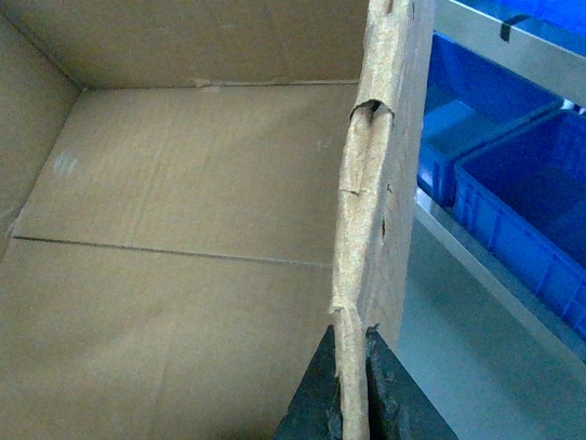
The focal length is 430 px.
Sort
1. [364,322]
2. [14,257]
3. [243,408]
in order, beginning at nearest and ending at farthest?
[364,322], [243,408], [14,257]

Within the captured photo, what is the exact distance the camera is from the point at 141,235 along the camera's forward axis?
0.320m

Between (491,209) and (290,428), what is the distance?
871mm

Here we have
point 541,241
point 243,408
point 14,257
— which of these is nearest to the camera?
point 243,408

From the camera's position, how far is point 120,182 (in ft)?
1.136

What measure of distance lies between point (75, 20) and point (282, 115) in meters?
0.163

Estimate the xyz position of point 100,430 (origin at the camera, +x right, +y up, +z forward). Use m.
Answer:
(-0.118, -0.129, 0.262)

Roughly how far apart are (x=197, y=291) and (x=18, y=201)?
176mm

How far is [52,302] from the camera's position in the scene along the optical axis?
0.310m

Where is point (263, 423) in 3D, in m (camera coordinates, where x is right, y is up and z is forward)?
(-0.017, -0.117, 0.244)

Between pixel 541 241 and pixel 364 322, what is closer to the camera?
pixel 364 322

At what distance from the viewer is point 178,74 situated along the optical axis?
1.182ft

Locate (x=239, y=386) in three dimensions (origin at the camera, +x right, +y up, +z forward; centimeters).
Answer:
(-3.2, -10.0, 25.5)

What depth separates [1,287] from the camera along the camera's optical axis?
1.070ft

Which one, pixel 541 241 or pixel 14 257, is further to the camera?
pixel 541 241

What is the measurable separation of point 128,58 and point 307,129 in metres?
0.156

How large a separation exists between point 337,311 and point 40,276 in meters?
0.316

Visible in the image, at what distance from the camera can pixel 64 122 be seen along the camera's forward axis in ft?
1.270

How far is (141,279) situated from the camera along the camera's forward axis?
30.3 centimetres

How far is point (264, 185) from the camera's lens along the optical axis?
0.316m

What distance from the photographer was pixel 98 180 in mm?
352

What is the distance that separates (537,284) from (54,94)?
83.7cm

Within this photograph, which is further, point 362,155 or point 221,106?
point 221,106
